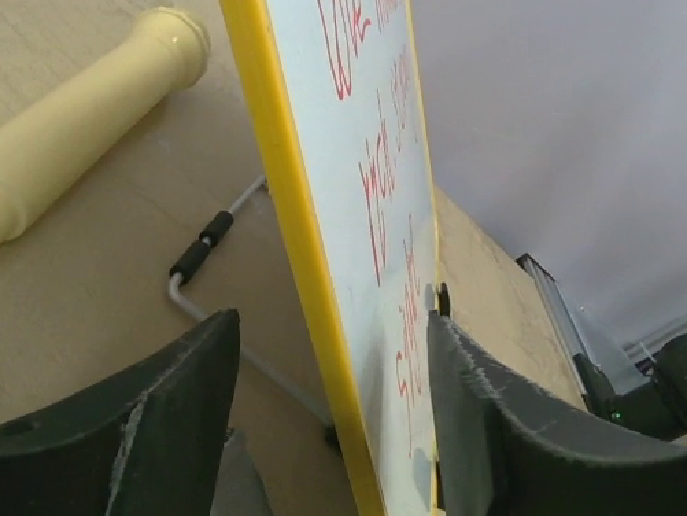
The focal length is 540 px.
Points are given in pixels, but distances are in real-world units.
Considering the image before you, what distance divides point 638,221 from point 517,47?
1.088ft

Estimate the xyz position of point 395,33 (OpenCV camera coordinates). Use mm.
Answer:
(27, -116, 271)

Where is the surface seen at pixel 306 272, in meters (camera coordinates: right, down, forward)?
(-0.007, 0.003, 0.102)

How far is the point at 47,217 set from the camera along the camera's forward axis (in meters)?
0.22

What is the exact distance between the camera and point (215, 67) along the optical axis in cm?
41.7

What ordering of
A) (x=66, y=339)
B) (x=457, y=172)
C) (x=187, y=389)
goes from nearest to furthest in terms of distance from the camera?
(x=187, y=389) < (x=66, y=339) < (x=457, y=172)

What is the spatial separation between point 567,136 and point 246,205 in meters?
0.52

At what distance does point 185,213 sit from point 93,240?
0.204 ft

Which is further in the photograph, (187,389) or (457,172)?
(457,172)

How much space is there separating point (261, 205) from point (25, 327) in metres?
0.18

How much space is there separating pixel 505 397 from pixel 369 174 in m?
0.09

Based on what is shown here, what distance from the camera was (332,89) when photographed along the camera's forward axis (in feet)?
0.40

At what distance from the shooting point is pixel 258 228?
0.32m

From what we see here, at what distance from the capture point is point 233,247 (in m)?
0.29

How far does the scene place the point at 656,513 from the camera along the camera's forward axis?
0.139 ft

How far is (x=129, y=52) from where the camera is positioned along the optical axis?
272 millimetres

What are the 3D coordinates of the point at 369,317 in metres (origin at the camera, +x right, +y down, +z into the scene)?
(0.007, 0.015, 0.141)

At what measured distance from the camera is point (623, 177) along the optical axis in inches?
28.53

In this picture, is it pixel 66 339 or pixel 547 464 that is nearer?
pixel 547 464

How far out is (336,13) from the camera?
135 millimetres

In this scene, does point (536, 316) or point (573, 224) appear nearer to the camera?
point (536, 316)

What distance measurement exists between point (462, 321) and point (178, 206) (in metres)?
0.28

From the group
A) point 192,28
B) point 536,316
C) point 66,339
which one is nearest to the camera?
point 66,339
